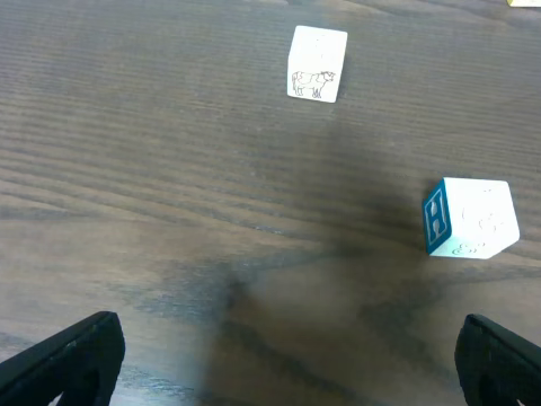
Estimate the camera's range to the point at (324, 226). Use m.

Approximately 0.193 m.

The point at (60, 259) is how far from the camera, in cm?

Approximately 18.8 cm.

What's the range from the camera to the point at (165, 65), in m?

The depth is 0.241 m.

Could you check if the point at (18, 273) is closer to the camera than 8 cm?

no

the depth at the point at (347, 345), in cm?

That's 16.9 cm.

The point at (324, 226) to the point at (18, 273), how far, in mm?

That's roughly 156 mm.

